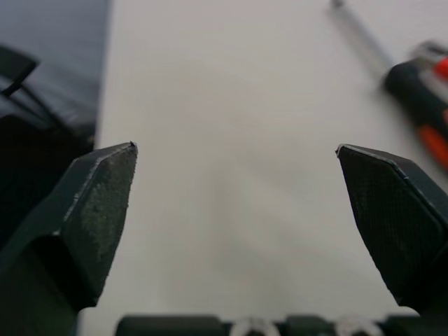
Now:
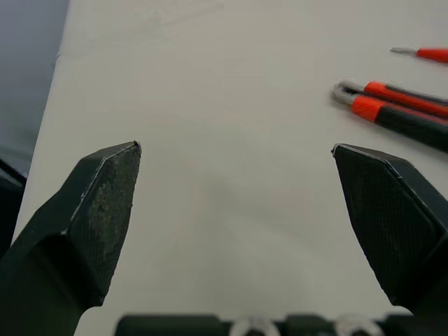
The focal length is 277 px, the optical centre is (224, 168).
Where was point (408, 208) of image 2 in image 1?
on the gripper
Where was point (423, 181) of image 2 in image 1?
on the gripper
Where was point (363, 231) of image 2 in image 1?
on the gripper
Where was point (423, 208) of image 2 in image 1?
on the gripper
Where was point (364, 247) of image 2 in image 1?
on the gripper
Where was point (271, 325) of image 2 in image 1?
on the gripper
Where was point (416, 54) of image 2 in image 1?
out of view
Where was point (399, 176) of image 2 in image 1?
on the gripper
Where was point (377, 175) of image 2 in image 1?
on the gripper
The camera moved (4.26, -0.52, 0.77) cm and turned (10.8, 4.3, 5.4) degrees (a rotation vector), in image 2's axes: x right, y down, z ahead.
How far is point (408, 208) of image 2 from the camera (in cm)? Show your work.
Same point in image 1: it moves with the camera, so can't triangulate
Depth ≈ 6.2 cm
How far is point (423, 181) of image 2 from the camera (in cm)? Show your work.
Same point in image 1: it moves with the camera, so can't triangulate
Depth ≈ 6.4 cm
